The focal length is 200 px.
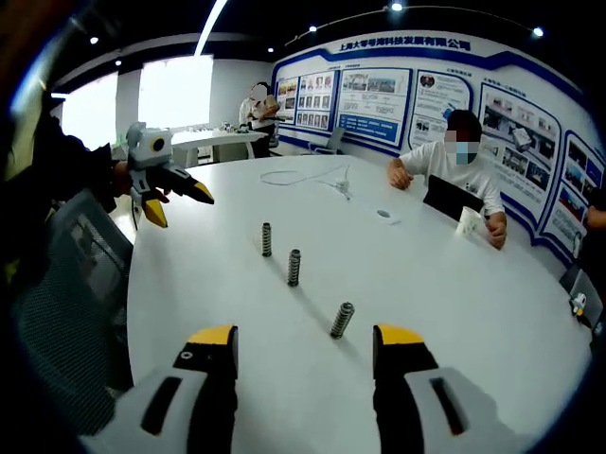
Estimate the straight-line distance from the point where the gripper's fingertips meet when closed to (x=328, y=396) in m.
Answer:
0.105

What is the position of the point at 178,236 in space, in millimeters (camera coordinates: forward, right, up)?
(340, -255, -6)

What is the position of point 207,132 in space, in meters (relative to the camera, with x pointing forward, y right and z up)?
(2.441, -1.474, 1.515)

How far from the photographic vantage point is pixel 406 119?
1816 millimetres

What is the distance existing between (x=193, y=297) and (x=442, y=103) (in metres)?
2.420

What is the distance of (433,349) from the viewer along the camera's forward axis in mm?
192

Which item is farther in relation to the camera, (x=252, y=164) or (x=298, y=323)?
(x=252, y=164)

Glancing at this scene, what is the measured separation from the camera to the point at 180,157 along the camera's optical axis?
85.08 inches

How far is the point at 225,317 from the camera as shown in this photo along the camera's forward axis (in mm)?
218

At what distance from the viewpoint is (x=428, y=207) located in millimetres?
633

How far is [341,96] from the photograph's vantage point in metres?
2.451

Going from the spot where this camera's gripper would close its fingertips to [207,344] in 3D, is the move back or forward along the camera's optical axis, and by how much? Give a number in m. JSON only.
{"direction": "back", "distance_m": 0.049}

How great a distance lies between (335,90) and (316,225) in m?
3.065

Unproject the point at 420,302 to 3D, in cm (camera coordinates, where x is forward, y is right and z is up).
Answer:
(26.5, 18.1, -10.8)

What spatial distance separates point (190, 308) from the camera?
216 millimetres

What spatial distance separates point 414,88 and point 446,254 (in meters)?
2.242

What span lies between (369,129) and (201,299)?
271.4cm

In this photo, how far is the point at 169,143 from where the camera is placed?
0.232 m

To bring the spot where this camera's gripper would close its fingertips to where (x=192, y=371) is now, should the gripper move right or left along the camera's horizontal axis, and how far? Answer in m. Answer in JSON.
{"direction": "left", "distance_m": 0.049}

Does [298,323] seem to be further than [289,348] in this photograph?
Yes

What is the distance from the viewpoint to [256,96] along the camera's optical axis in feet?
7.234

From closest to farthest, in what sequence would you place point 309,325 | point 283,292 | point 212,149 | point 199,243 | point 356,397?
1. point 356,397
2. point 309,325
3. point 283,292
4. point 199,243
5. point 212,149

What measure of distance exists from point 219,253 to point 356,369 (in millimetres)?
274

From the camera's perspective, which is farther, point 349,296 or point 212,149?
point 212,149

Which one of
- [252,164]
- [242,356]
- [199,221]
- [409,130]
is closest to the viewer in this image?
[242,356]

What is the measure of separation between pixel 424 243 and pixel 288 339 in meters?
0.381

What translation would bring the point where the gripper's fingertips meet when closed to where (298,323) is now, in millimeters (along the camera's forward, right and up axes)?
(100, -13, -48)
